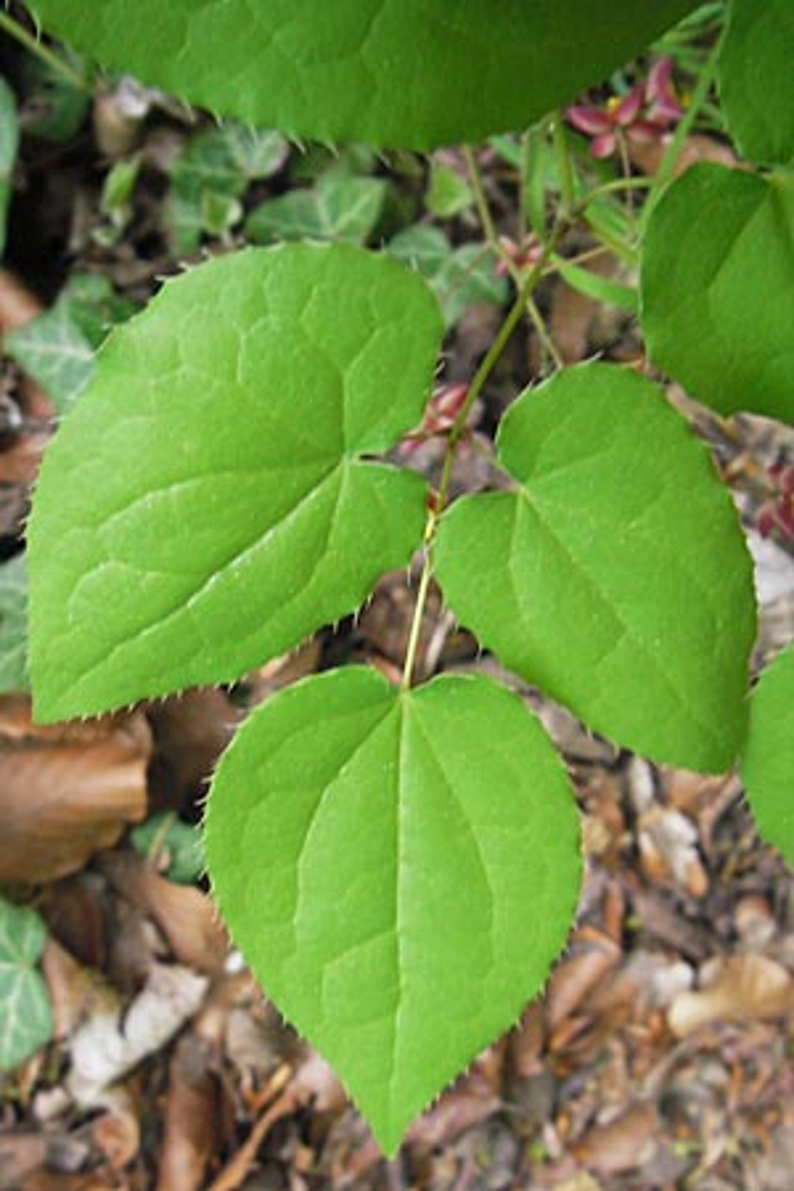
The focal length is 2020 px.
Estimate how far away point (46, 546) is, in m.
0.26
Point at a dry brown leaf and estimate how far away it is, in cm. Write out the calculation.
Position in the image: (131, 1033)
Endpoints: (67, 1089), (197, 975)
Apparent span = sqrt((197 - 67)^2 + (1089 - 975)^2) = 173 px
Actual span ≈ 3.7 cm
Distance = focal length * actual span / apparent span = 2020 * 3.7 / 173 = 43.2 cm
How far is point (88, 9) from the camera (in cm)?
23.2
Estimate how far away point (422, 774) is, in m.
0.28
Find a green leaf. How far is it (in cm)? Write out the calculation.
Position in the image: (395, 874)
Endpoints: (374, 673), (395, 1144)
Apparent span = sqrt((395 - 374)^2 + (1144 - 673)^2) = 471 px
Actual span ≈ 6.4 cm
Distance = focal length * actual span / apparent span = 2020 * 6.4 / 471 = 27.4 cm
